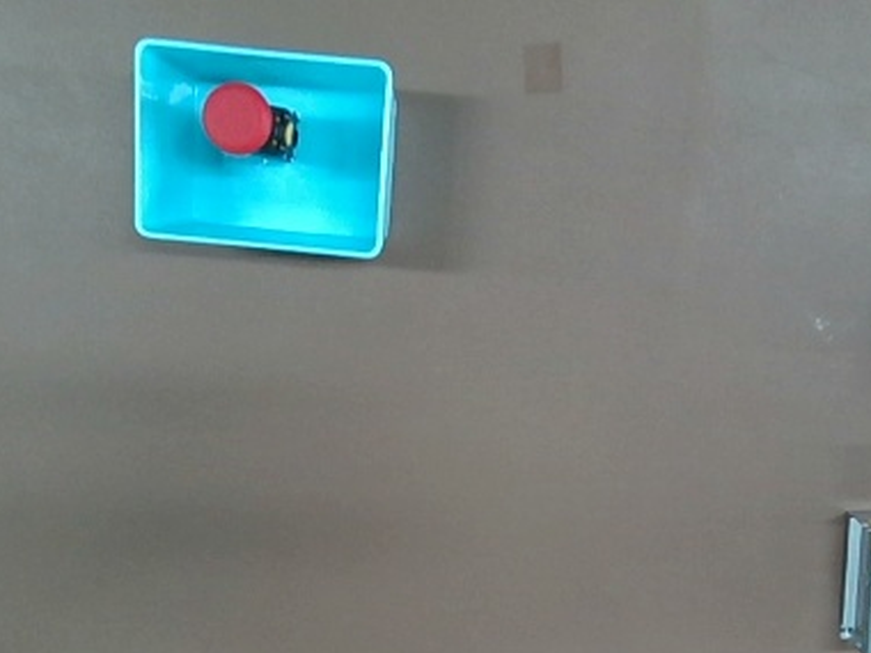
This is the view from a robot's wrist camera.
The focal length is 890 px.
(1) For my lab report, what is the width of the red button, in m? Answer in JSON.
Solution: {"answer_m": 0.039}
